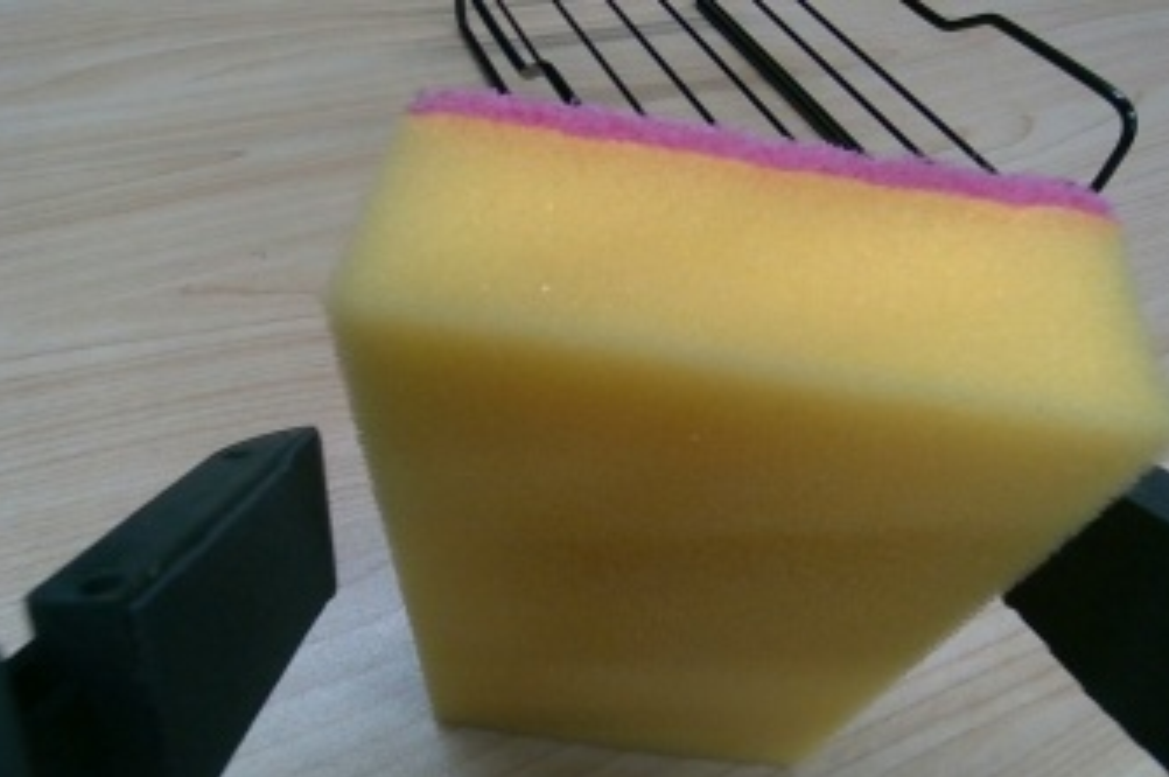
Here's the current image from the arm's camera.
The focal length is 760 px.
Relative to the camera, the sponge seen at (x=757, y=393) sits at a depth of 2.4 inches.
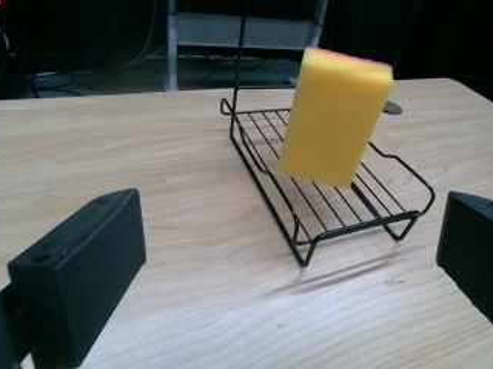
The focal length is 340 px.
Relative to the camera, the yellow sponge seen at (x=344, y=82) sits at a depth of 9.8 inches.
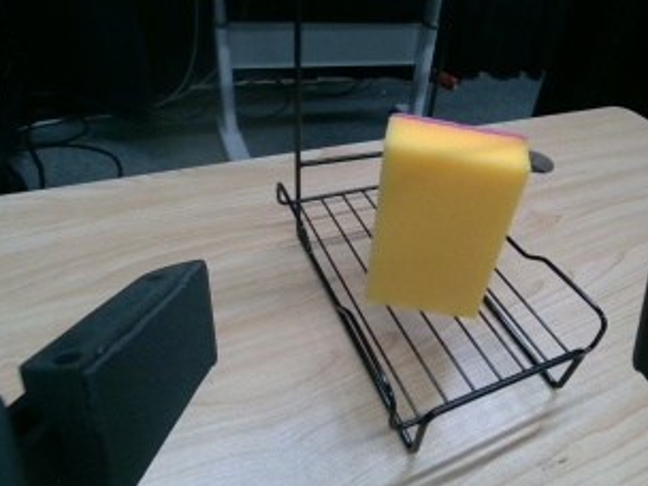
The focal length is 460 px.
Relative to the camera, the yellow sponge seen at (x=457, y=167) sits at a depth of 8.5 inches.
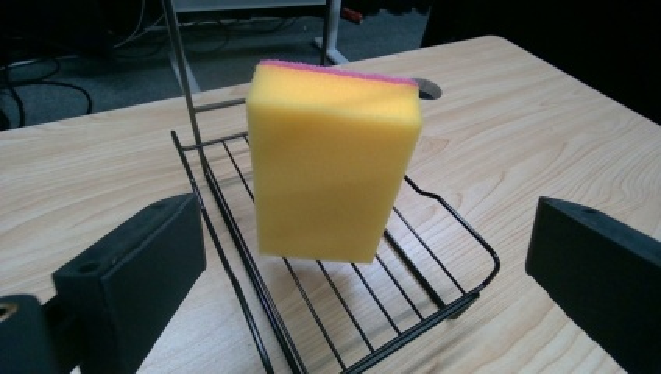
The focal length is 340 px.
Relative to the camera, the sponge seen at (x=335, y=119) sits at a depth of 5.1 inches.
